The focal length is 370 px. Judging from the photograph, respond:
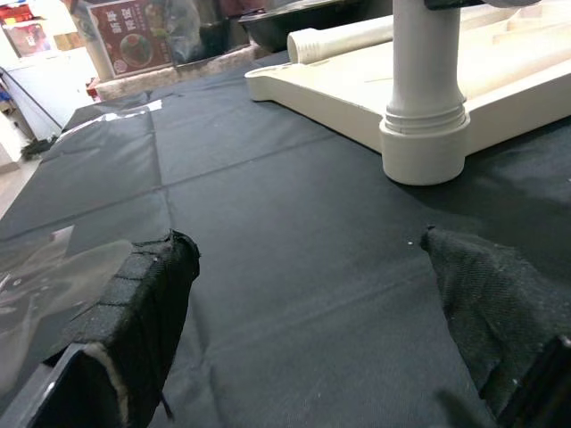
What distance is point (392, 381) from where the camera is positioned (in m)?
0.127

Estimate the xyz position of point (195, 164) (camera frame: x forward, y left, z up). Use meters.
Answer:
(0.344, 0.088, 0.048)

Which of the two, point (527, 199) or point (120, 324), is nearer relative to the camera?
point (120, 324)

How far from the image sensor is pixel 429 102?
0.674ft

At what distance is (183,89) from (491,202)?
1.982 ft

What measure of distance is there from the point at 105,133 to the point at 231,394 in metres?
0.481

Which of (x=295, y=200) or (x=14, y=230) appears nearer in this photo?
(x=295, y=200)

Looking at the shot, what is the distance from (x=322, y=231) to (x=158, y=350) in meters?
0.145

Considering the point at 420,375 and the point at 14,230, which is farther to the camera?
the point at 14,230

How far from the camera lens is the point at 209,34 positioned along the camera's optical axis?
1.102 meters

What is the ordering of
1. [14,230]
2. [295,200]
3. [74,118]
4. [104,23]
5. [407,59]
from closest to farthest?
1. [407,59]
2. [295,200]
3. [14,230]
4. [74,118]
5. [104,23]

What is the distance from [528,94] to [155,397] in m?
0.276

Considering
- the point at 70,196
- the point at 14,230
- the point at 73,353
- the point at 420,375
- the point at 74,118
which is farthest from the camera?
the point at 74,118

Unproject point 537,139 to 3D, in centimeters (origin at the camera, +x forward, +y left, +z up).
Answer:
(25.5, -17.4, 5.3)

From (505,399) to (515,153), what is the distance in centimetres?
22.0

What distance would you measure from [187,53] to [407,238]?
108.7 centimetres

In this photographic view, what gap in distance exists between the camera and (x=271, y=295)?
17.5 cm

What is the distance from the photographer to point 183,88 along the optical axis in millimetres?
685

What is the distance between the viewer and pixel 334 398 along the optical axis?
12.6cm

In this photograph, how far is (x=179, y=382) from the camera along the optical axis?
0.143m

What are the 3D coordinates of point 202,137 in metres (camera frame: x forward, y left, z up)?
(0.407, 0.096, 0.087)

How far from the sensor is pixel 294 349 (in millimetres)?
147

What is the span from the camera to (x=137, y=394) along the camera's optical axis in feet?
0.226
